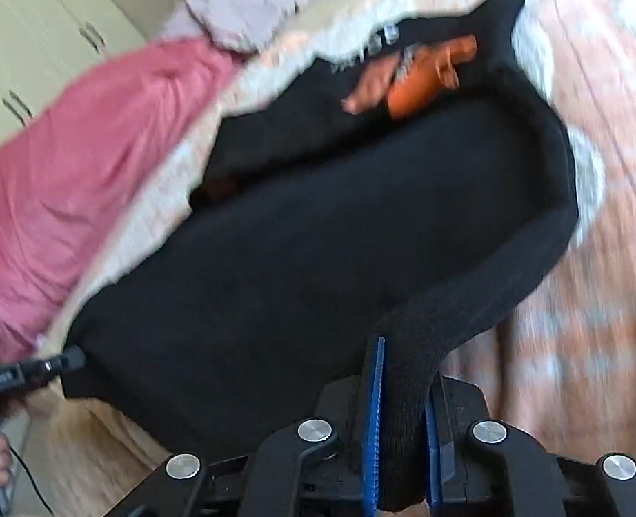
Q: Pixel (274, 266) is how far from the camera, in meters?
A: about 0.293 meters
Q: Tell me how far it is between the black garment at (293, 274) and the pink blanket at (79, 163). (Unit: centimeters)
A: about 71.5 centimeters
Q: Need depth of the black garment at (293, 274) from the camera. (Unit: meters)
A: about 0.277 meters
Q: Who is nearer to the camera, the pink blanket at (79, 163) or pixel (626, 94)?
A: pixel (626, 94)
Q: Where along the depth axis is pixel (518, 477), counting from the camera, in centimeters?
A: about 5.9 centimeters
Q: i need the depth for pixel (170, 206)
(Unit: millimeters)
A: about 584 millimeters
